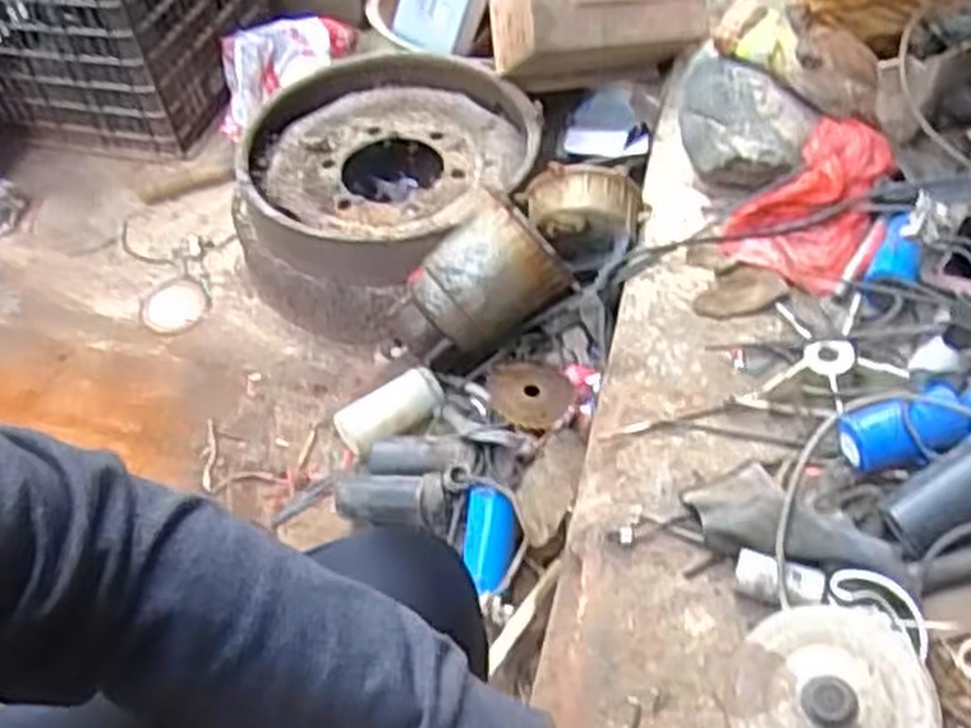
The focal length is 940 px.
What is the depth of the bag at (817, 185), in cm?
101.1
